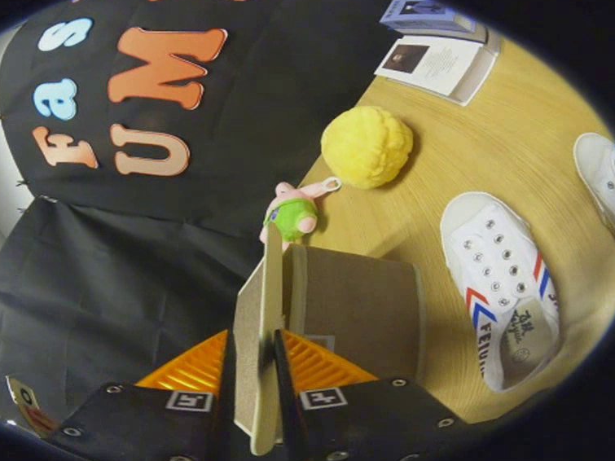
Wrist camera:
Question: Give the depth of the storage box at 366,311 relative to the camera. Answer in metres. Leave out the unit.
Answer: 0.178

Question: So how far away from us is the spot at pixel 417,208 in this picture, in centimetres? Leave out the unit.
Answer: 25.8

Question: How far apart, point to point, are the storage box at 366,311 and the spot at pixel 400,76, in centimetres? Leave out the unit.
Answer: 38.5

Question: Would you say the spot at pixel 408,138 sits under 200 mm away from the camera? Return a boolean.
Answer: false

